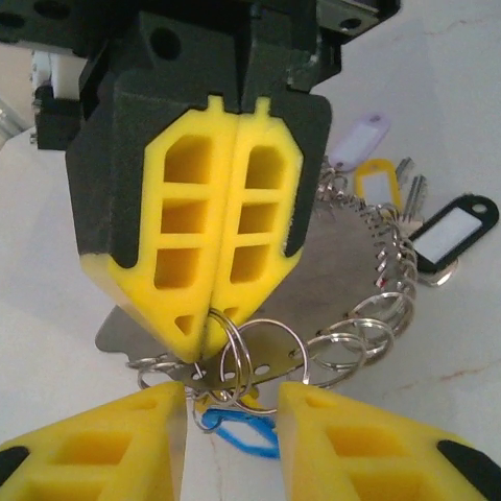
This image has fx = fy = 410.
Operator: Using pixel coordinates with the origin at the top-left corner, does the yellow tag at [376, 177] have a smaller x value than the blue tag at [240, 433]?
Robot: no
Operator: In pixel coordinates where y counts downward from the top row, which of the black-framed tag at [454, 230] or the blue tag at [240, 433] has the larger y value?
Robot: the blue tag
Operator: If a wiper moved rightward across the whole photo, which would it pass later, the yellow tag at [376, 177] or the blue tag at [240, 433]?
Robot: the yellow tag
